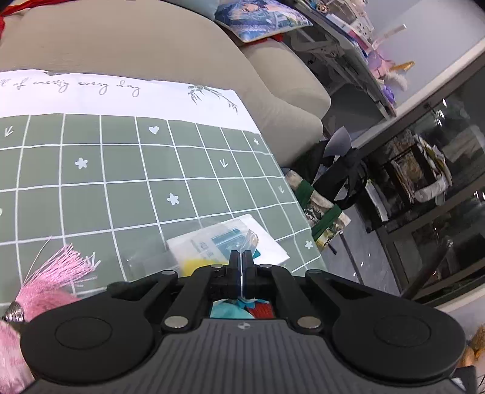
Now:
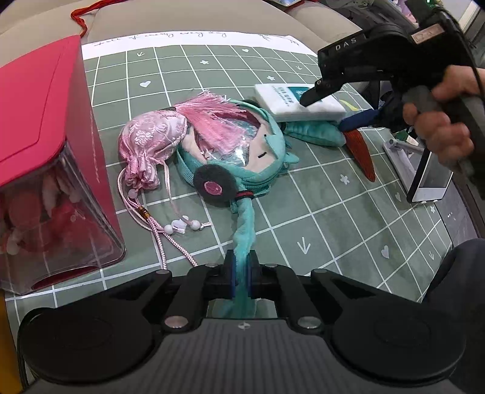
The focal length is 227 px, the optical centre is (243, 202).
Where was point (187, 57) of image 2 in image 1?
[61, 148]
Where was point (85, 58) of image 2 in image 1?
out of view
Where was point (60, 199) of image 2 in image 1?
moved
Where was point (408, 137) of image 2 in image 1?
[340, 213]
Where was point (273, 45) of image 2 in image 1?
[200, 115]
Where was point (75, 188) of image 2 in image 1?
out of view
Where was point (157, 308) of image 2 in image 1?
on the gripper
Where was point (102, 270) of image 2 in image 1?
out of view
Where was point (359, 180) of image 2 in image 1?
hidden
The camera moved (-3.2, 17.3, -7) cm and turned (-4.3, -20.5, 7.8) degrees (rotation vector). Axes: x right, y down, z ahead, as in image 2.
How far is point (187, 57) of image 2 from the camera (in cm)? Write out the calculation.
In image 1: (61, 148)
Lens distortion: too large to triangulate
Depth by eye ≈ 28.6 cm
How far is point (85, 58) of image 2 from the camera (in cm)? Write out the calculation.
In image 1: out of view, so can't triangulate
Depth by eye ≈ 24.1 cm
